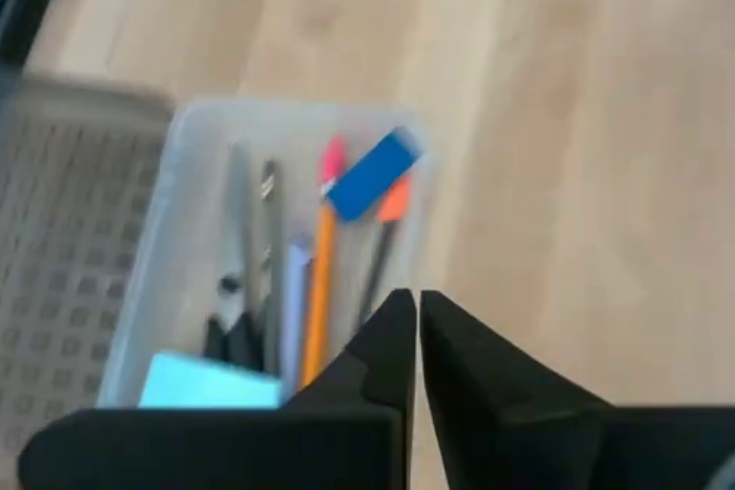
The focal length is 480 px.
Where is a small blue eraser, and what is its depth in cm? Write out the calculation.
Position in the image: (373, 175)
Endpoints: (336, 211), (410, 138)
Span in pixels = sqrt((410 - 336)^2 + (211 - 138)^2) = 104 px
Actual span ≈ 5.1 cm
Depth = focal length * actual span / span in pixels = 480 * 5.1 / 104 = 23.5 cm
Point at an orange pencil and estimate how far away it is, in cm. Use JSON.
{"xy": [333, 159], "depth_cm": 24.6}
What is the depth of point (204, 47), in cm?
28.9
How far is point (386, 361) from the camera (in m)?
0.071
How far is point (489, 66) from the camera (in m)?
0.255
